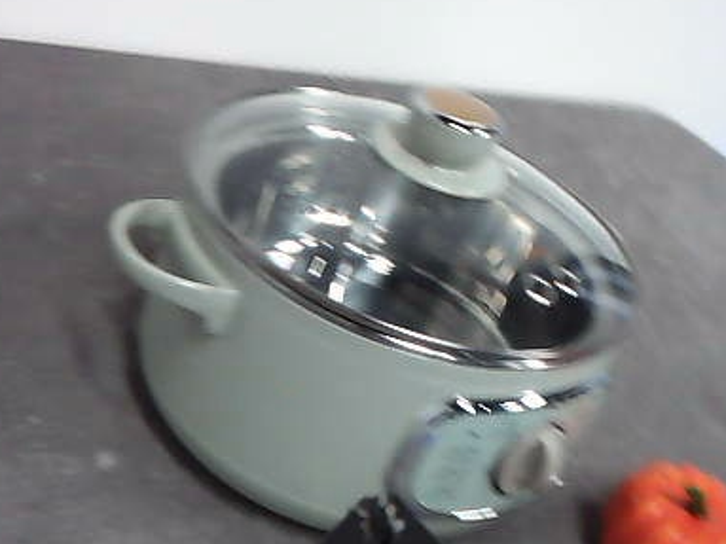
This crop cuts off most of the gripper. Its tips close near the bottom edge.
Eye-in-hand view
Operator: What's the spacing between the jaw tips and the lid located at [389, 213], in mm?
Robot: 342 millimetres
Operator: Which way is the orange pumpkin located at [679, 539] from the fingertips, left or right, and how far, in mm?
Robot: right 154 millimetres
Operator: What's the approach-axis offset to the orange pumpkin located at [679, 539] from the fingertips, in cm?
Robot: 26.8 centimetres
